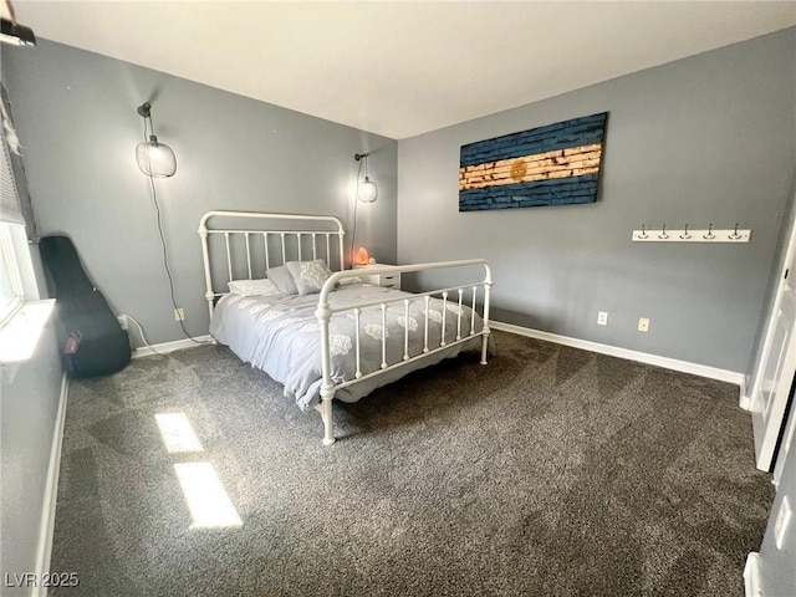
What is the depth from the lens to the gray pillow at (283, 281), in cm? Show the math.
Opposite edges: (274, 267), (290, 294)
True size parallel to the image plane ≈ 28.4 cm
Size in pixels = √((290 − 274)² + (294 − 267)²) = 31 px
Focal length ≈ 320 px
Depth = focal length × true size / size in pixels = 320 × 28.4 / 31 = 293.2 cm
